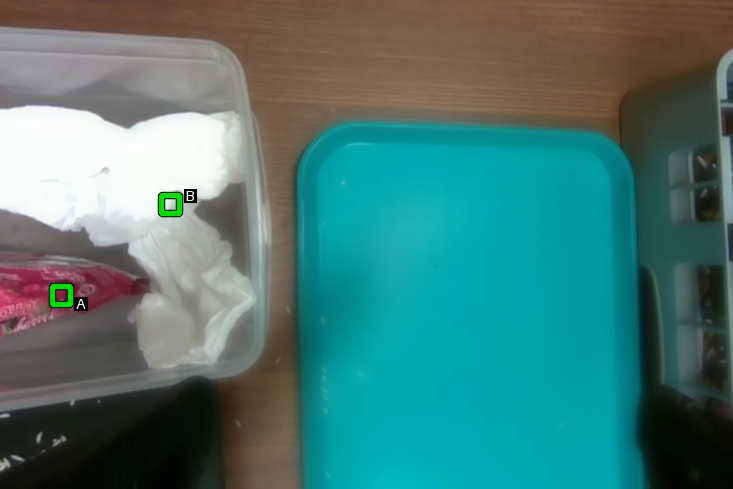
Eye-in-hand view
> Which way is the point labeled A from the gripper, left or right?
left
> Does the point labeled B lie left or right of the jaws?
left
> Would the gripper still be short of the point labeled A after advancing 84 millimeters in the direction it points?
yep
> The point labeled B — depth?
about 295 millimeters
